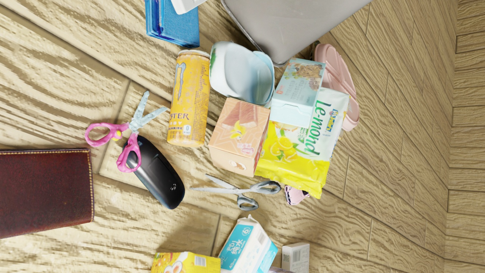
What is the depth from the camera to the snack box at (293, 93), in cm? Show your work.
Edge pixels: (305, 59), (286, 124)
Actual size across the line of sight ≈ 13.0 cm
Size in the image = √((305 − 286)² + (124 − 59)²) = 68 px
Focal length ≈ 350 px
Distance = focal length × actual size ÷ size in the image = 350 × 13.0 ÷ 68 = 66.9 cm
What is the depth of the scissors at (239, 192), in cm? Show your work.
Edge pixels: (190, 189), (281, 188)
Actual size across the line of sight ≈ 16.3 cm
Size in the image = √((281 − 190)² + (189 − 188)²) = 91 px
Distance = focal length × actual size ÷ size in the image = 350 × 16.3 ÷ 91 = 62.7 cm
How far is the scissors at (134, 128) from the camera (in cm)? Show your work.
Edge pixels: (166, 107), (117, 166)
Actual size across the line of sight ≈ 10.8 cm
Size in the image = √((166 − 117)² + (166 − 107)²) = 77 px
Distance = focal length × actual size ÷ size in the image = 350 × 10.8 ÷ 77 = 49.1 cm
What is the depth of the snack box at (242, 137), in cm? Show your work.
Edge pixels: (248, 103), (227, 170)
Actual size across the line of sight ≈ 12.1 cm
Size in the image = √((248 − 227)² + (170 − 103)²) = 70 px
Distance = focal length × actual size ÷ size in the image = 350 × 12.1 ÷ 70 = 60.5 cm
